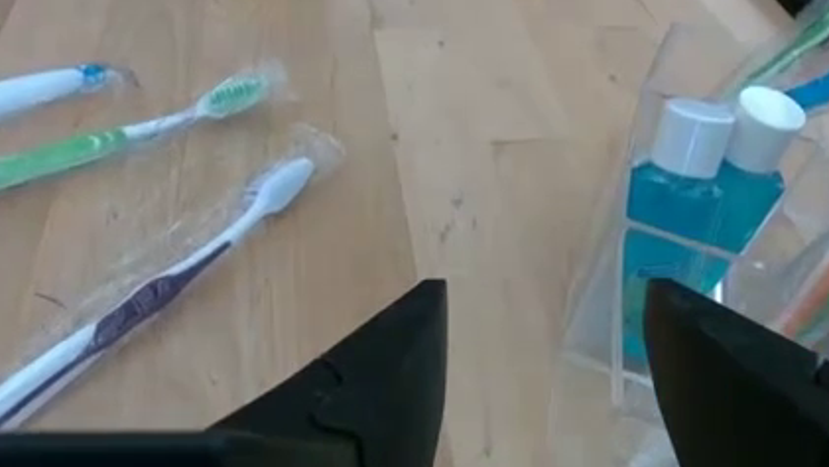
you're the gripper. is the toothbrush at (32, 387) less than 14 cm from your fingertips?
no
